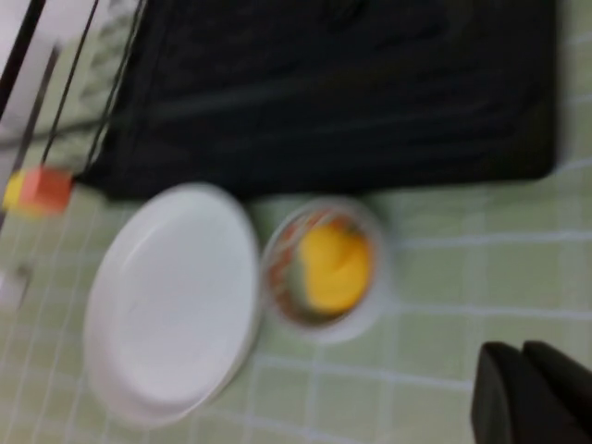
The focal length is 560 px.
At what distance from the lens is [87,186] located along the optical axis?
0.52 meters

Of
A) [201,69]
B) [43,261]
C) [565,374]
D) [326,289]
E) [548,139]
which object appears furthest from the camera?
[43,261]

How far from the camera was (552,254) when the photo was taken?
27.9 centimetres

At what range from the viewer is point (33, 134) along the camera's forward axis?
678 millimetres

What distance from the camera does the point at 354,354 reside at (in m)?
0.33

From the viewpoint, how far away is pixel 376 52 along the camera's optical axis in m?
0.36

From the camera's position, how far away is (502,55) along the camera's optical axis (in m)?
0.30

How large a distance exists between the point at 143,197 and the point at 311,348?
0.23m

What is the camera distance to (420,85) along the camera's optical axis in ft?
1.08

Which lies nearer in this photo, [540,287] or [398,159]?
[540,287]

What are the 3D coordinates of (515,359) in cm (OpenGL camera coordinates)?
(4.1, -2.3, -10.6)

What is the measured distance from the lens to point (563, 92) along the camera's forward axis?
0.993ft

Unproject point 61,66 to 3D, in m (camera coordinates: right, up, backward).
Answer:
(-0.284, 0.206, -0.693)

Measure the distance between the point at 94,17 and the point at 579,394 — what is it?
0.72m

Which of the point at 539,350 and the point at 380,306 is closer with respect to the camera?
the point at 539,350

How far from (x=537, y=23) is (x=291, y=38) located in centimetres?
18.0

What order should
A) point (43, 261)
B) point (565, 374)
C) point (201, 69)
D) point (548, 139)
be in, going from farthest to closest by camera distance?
point (43, 261)
point (201, 69)
point (548, 139)
point (565, 374)

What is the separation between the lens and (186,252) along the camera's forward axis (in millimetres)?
440

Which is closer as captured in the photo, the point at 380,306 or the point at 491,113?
the point at 491,113

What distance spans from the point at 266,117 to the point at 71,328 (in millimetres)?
262

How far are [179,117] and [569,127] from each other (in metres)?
0.29

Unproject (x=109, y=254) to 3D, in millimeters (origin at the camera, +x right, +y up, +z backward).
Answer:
(-151, -17, -463)

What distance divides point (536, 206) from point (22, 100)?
0.70 m
